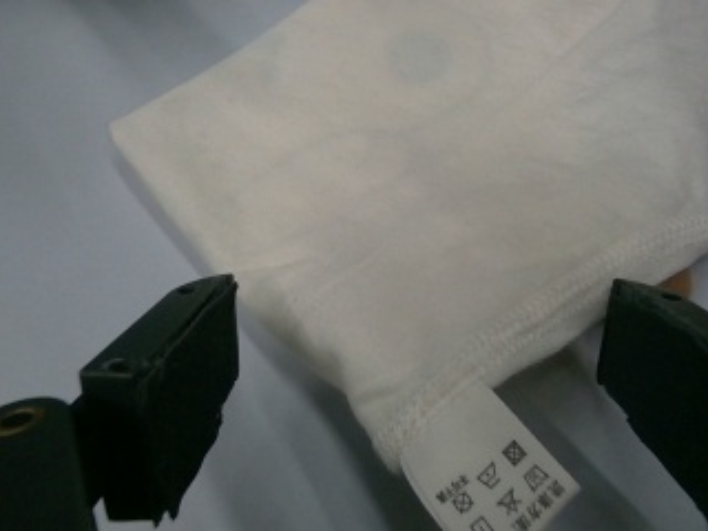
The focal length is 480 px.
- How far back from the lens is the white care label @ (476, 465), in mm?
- Its depth is about 71 millimeters.
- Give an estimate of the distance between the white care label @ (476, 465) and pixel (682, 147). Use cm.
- 9.0 centimeters or so.
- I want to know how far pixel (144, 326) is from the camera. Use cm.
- The depth is 7.4 centimeters.
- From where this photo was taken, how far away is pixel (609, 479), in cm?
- 9.6 centimeters from the camera.
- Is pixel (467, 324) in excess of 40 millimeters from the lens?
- yes
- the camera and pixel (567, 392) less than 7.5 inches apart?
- yes
